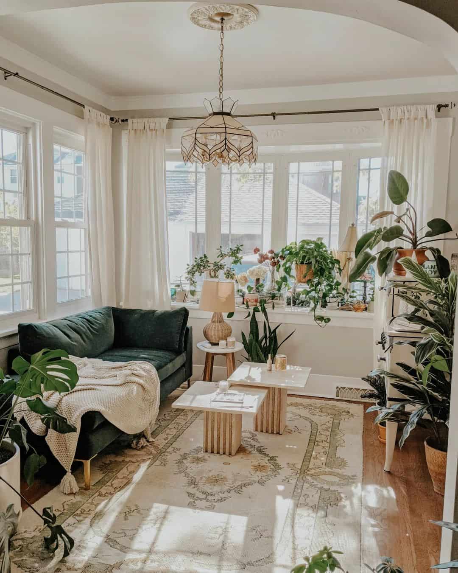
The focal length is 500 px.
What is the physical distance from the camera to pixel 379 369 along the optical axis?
3.20m

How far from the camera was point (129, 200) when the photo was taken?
4.92m

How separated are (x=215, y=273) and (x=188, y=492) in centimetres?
252

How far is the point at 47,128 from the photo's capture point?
4.04 metres

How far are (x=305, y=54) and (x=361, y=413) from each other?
292 cm

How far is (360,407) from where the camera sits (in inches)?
175

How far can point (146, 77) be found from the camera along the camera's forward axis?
4312 mm

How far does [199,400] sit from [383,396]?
4.38ft

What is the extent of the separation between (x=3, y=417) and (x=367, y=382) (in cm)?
252

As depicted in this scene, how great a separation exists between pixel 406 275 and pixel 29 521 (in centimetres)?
277

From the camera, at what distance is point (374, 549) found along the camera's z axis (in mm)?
2365

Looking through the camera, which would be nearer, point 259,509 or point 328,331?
point 259,509

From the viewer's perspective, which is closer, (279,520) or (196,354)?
(279,520)

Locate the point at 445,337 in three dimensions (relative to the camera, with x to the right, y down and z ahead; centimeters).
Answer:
(112, 27, 259)

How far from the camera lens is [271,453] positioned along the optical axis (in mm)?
3430

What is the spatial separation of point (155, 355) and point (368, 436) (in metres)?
1.82

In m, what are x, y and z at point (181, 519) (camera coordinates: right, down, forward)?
(-0.25, 1.21, 2.58)

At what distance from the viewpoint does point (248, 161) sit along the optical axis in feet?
10.4

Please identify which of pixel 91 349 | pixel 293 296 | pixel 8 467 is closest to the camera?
pixel 8 467

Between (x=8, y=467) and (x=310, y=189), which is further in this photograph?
(x=310, y=189)

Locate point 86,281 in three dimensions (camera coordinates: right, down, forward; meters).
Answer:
(-1.38, -0.05, 4.84)

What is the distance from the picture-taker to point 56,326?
381 centimetres

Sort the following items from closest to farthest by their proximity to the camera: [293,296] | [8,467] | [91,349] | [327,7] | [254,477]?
[327,7]
[8,467]
[254,477]
[91,349]
[293,296]
